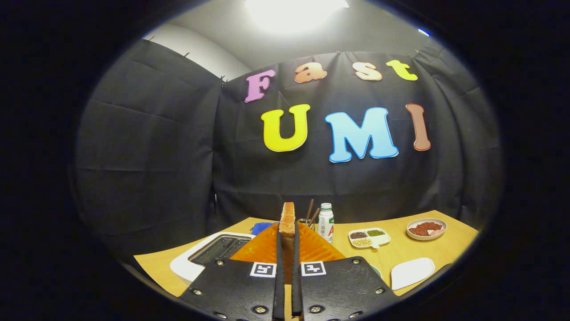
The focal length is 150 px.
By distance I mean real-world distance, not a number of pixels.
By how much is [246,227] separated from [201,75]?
1.26 metres

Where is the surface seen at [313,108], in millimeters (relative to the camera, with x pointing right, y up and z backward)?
(131, 362, -725)

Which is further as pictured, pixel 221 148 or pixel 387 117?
pixel 221 148

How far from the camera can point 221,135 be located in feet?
3.06

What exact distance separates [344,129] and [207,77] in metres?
1.11

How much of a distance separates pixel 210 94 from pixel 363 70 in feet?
3.61

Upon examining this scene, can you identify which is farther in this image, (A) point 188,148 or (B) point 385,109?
(A) point 188,148

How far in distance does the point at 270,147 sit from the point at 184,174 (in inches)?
22.83

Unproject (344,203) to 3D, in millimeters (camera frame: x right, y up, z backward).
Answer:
(267, -200, -642)

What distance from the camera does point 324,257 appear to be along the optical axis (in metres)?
0.08

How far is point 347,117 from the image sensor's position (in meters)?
0.65

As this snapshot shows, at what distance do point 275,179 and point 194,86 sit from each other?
0.96 meters

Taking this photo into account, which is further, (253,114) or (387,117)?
(253,114)

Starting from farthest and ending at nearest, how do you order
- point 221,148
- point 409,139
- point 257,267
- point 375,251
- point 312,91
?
point 221,148 > point 312,91 > point 409,139 > point 375,251 > point 257,267

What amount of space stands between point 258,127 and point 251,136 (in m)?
0.07

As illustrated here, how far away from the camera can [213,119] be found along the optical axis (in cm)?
95.0

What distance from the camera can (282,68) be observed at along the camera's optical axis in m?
0.82

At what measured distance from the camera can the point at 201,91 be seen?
796 millimetres

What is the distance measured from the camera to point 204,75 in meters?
0.78

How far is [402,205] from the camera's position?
539 mm

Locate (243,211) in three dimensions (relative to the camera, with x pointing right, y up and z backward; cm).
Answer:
(-28.9, -33.0, -85.1)

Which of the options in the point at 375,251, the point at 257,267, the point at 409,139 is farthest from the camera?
the point at 409,139

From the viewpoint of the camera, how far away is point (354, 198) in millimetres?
627
